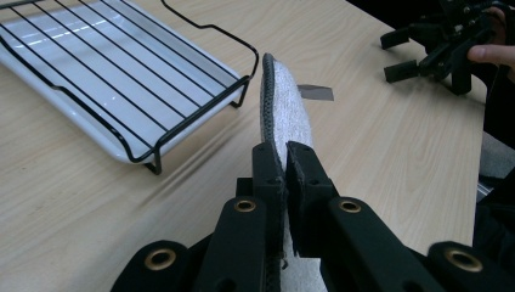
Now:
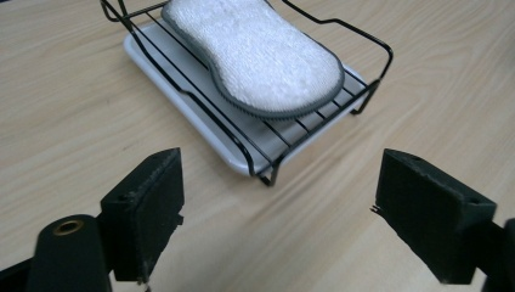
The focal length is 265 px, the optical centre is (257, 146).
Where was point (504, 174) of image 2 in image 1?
[350, 147]
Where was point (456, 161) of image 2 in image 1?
[317, 139]
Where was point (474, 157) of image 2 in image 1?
[330, 136]
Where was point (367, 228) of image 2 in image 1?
hidden
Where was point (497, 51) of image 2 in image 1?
[347, 57]
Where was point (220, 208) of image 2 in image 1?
[107, 199]
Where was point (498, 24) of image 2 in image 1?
[348, 37]
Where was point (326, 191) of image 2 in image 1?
[211, 173]
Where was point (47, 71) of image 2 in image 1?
out of view
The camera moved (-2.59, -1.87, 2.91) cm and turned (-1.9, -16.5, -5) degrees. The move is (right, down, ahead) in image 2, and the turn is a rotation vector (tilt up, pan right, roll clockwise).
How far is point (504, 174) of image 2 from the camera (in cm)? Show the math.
In image 1: (350, 147)
Lens distortion: small
With the camera's turn undone = (350, 147) rotated by (1.9, 16.5, 5) degrees = (448, 151)
Shift in x = 448 - 504 = -56 px
Pixels from centre = 448 - 257 = 191 px
Depth = (focal length × move right - pixels from centre × move ahead) / shift = (265 × (-2.59) - 191 × 2.91) / (-56) = (-686.35 - 555.81) / (-56) = -1242.16 / (-56) = 22.2 cm
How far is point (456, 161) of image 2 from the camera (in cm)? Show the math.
In image 1: (317, 139)
Lens distortion: small
With the camera's turn undone = (317, 139) rotated by (1.9, 16.5, 5) degrees = (406, 138)
Shift in x = 406 - 456 = -50 px
Pixels from centre = 406 - 257 = 149 px
Depth = (focal length × move right - pixels from centre × move ahead) / shift = (265 × (-2.59) - 149 × 2.91) / (-50) = (-686.35 - 433.59) / (-50) = -1119.94 / (-50) = 22.4 cm
